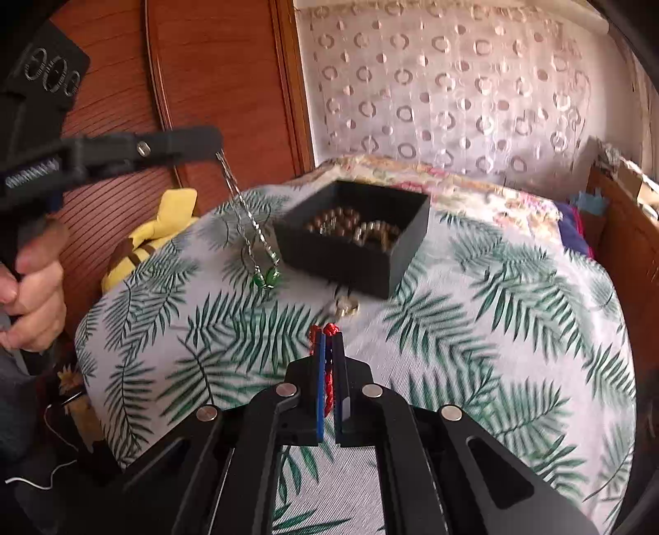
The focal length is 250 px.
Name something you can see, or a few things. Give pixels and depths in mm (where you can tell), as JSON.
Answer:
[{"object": "red cord", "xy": [328, 383]}, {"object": "silver chain necklace", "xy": [243, 210]}, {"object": "wooden headboard", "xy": [194, 82], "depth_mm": 660}, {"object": "yellow plush toy", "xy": [161, 231], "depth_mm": 579}, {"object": "green pendant", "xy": [268, 278], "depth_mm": 276}, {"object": "black open box", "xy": [354, 235]}]

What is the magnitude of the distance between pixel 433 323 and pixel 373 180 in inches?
45.13

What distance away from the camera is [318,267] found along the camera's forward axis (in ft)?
0.838

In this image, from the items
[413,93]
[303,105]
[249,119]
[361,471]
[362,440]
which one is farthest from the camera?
[303,105]

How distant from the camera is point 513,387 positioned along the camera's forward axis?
0.143 metres

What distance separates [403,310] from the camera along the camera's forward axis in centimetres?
22.0

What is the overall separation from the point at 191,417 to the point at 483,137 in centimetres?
215.8

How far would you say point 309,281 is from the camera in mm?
264

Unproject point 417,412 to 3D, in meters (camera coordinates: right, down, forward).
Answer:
(0.029, 0.044, 0.071)

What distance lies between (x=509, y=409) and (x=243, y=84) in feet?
4.333

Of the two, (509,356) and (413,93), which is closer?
(509,356)

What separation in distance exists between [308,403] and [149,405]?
192mm

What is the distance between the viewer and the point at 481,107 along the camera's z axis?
1300mm

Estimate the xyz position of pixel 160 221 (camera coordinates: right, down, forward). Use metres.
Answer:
(-0.455, -0.153, 0.564)

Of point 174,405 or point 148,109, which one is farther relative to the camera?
point 148,109

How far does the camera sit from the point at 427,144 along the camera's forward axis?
174.1 cm

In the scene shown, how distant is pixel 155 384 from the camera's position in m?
0.181

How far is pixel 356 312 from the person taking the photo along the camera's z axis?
0.225 meters
